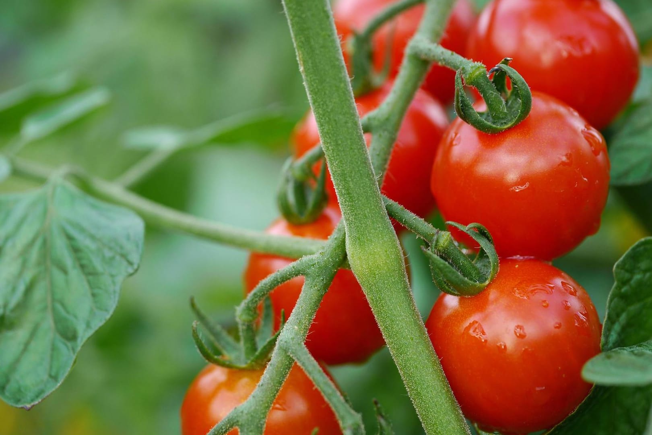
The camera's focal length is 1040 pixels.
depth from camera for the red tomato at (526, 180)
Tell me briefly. The depth of the red tomato at (526, 180) is 7.2 inches.
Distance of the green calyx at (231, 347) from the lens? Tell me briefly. Seen from the camera, the green calyx at (231, 347) lies at a depth of 7.8 inches.
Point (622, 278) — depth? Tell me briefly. The camera is separated from point (622, 278) by 7.3 inches.
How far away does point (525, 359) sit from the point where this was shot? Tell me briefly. From where the picture was taken, point (525, 359) is about 6.9 inches away.
